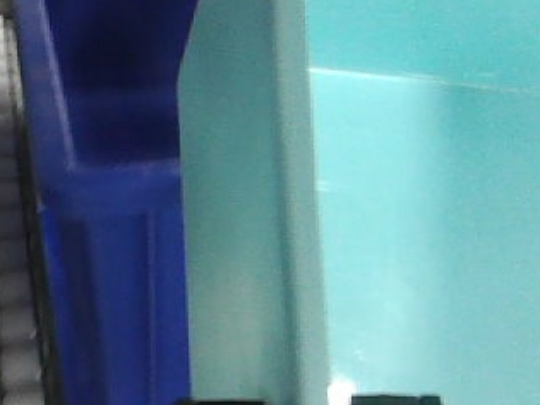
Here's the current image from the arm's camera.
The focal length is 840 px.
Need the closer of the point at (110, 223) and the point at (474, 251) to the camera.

The point at (474, 251).

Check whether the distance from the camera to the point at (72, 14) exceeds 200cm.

No.

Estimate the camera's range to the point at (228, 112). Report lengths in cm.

16.8cm.

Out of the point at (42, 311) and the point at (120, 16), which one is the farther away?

The point at (120, 16).

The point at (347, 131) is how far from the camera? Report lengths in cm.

25.1cm.

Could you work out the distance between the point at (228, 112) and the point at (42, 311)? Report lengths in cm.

39.3cm.

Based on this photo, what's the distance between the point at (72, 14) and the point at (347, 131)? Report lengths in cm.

62.0cm.

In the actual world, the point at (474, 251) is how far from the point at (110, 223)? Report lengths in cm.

18.9cm.

